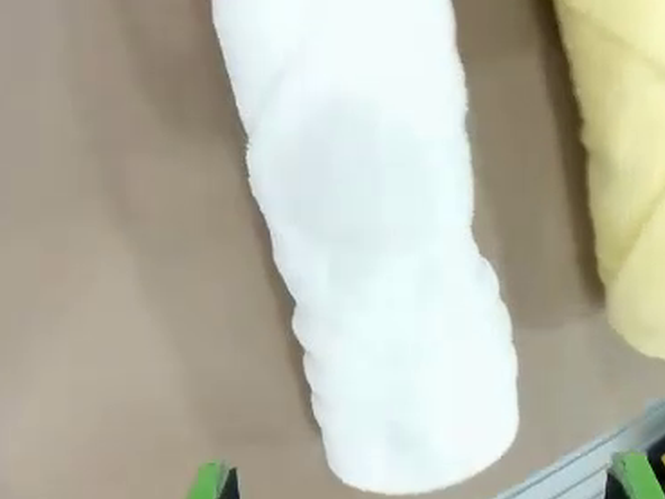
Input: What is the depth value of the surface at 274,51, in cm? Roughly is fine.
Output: Close to 20 centimetres.
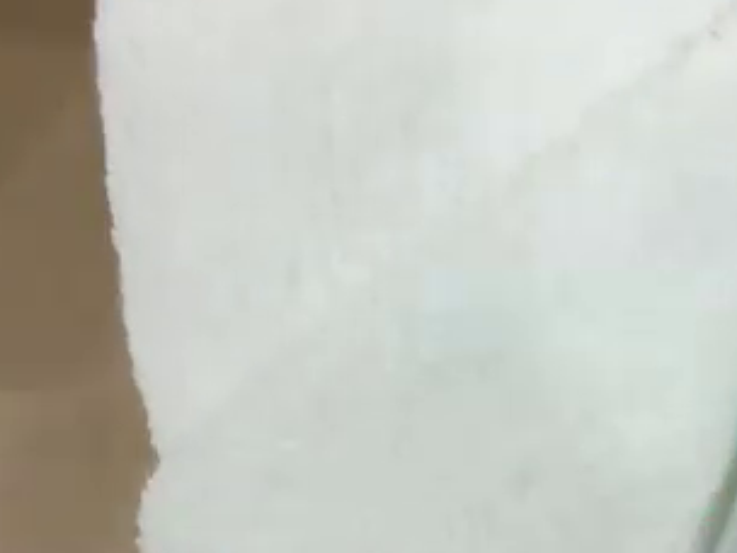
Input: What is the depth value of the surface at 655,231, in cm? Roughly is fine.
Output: Close to 6 centimetres.
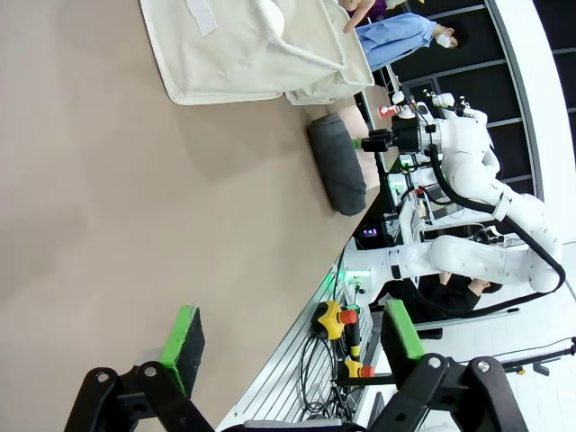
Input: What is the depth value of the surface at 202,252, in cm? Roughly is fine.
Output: Close to 33 centimetres.
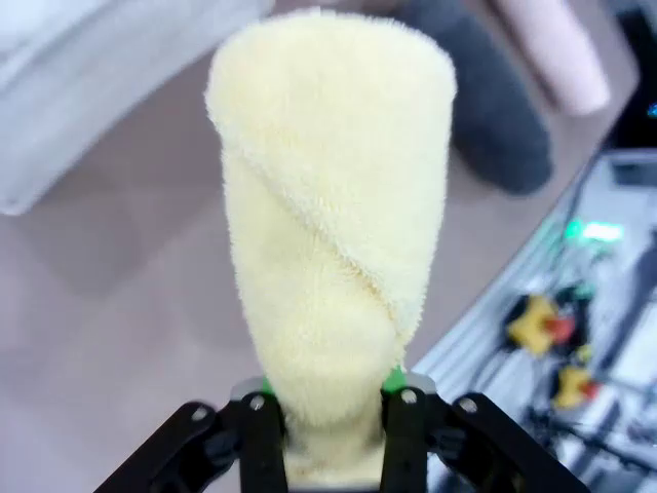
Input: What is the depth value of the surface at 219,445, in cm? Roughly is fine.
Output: Close to 9 centimetres.
